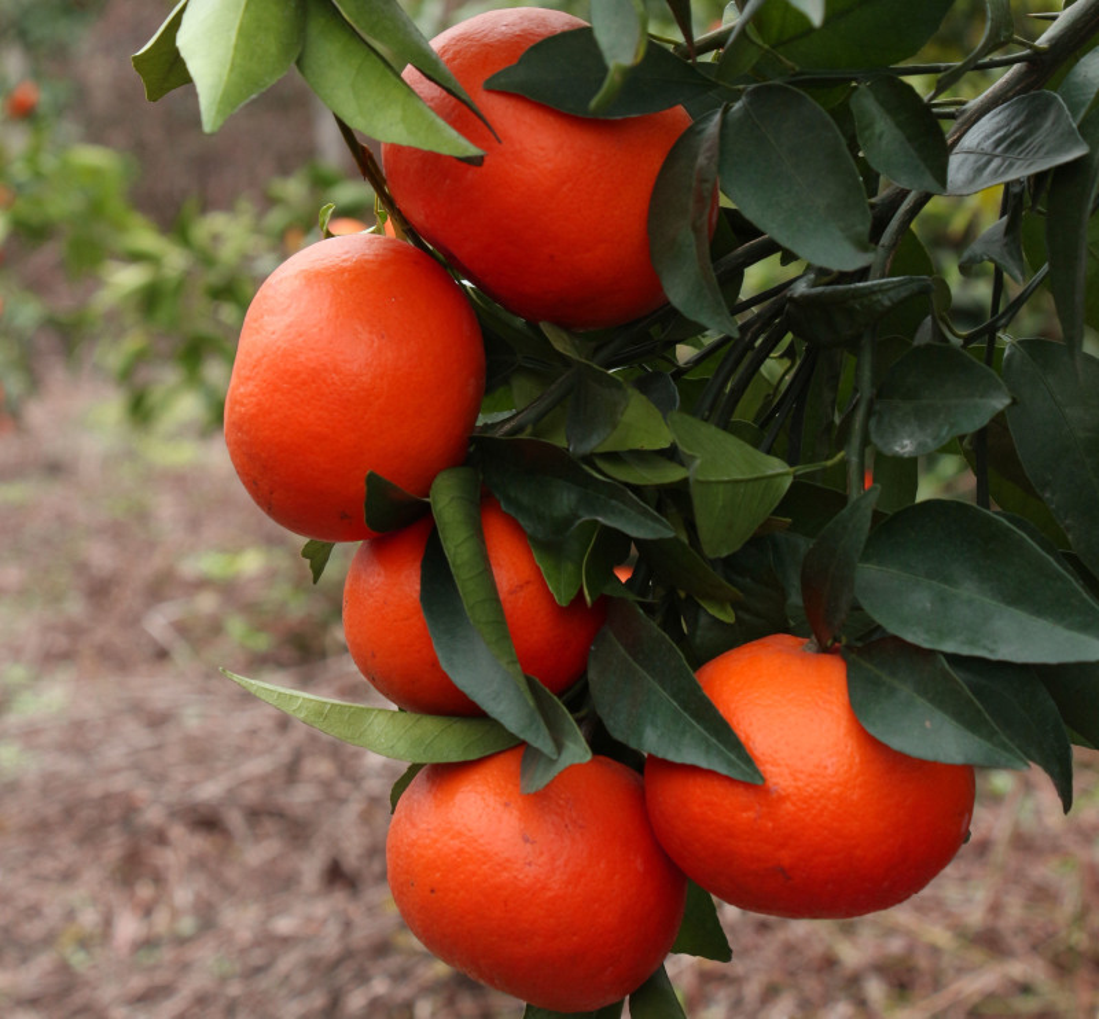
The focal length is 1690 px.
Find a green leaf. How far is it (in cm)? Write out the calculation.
Location: (386, 727)
Edge pixels: (224, 674), (515, 743)
Size in the image = √((515 − 224)² + (743 − 674)²) = 299 px
Real size ≈ 6.8 cm
Depth = focal length × real size / size in the image = 1690 × 6.8 / 299 = 38.4 cm
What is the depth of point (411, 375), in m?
0.367
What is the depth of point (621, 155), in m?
0.360
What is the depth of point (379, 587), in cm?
38.7
